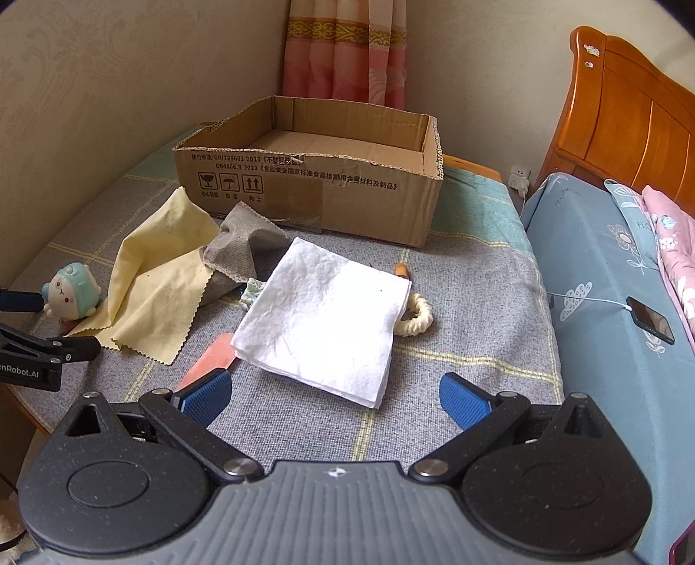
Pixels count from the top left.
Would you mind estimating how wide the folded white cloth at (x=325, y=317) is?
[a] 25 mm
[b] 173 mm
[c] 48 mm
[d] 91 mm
d
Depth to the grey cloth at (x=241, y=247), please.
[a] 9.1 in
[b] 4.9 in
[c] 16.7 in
a
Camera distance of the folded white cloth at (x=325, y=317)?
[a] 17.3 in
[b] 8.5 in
b
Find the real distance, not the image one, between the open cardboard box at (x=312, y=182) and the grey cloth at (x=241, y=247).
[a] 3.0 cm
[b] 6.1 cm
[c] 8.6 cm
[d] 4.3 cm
c
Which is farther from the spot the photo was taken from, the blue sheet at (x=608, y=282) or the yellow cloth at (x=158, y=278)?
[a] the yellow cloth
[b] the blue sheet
b
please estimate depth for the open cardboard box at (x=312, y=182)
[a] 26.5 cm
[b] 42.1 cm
a
